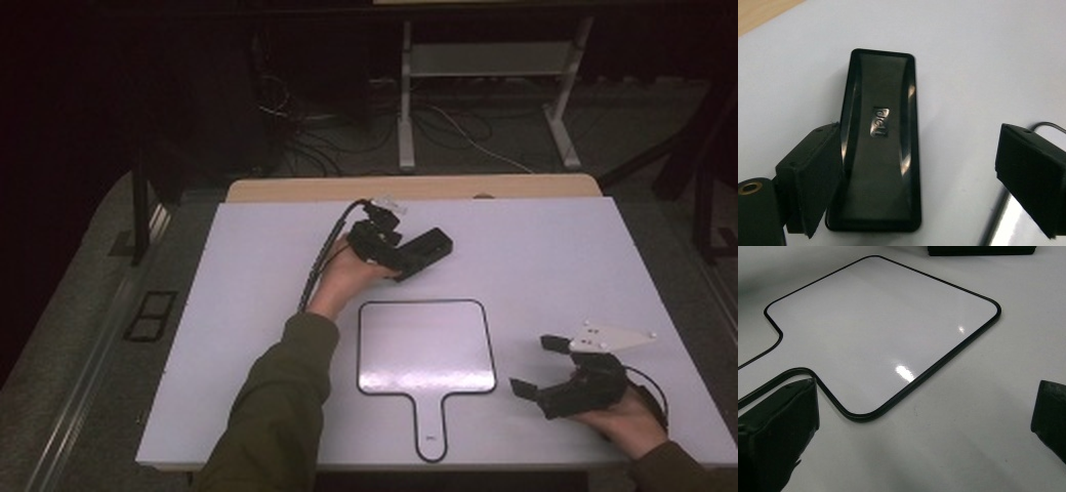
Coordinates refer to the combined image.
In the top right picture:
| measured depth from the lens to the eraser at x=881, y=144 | 13 cm |
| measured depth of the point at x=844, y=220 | 11 cm |
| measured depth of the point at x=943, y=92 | 20 cm |
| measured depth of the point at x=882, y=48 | 21 cm |
